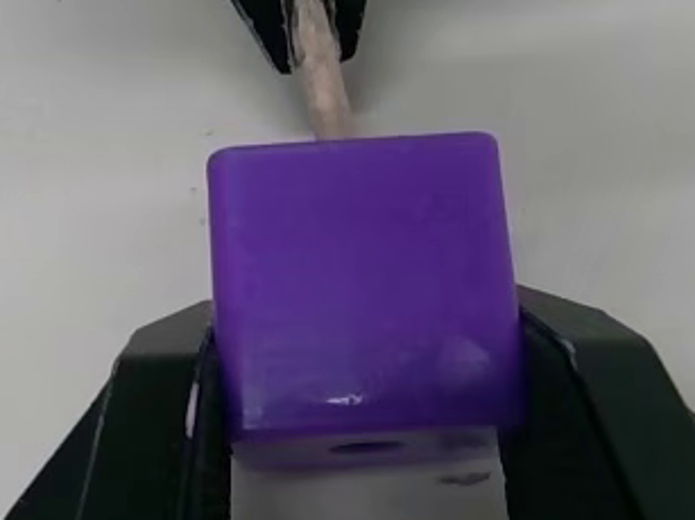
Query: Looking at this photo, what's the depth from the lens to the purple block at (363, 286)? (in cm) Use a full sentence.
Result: The purple block at (363, 286) is at a depth of 8.2 cm.
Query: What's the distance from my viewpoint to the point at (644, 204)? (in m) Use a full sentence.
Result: The point at (644, 204) lies at roughly 0.115 m from the camera.
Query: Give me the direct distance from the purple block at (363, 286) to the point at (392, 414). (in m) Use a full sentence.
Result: The estimated distance from the point at (392, 414) to the purple block at (363, 286) is 0.012 m.
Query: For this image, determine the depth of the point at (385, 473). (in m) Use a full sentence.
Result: The camera sees the point at (385, 473) at a depth of 0.101 m.
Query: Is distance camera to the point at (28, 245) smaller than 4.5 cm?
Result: no
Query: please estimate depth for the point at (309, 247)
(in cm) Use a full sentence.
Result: The point at (309, 247) sits 8.3 cm from the camera.
